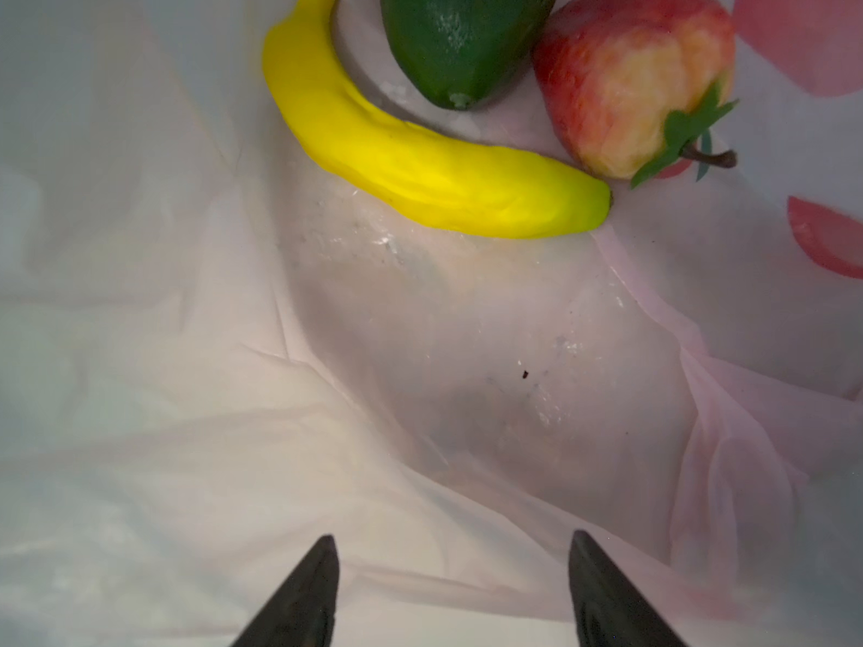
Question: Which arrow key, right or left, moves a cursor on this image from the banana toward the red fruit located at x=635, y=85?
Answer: right

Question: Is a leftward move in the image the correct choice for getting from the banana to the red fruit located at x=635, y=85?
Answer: no

